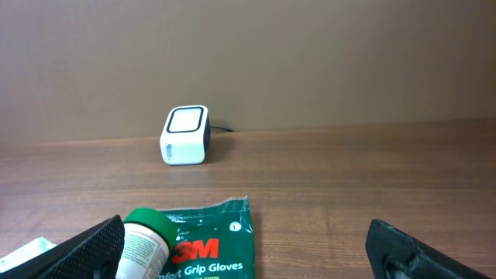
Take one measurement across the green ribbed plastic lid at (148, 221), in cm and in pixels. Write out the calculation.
Actual size: about 6.1 cm
Opposite edges: (131, 211), (176, 238)
Apparent size = sqrt((176 - 131)^2 + (238 - 211)^2) = 52 px
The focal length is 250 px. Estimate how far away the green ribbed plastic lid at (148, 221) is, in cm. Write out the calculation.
Depth = focal length * actual size / apparent size = 250 * 6.1 / 52 = 29.3 cm
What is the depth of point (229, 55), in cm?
56.2
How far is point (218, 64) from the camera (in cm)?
57.3
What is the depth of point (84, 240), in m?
0.073
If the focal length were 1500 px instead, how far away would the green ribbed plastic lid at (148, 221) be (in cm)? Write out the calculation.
Depth = focal length * actual size / apparent size = 1500 * 6.1 / 52 = 176.0 cm
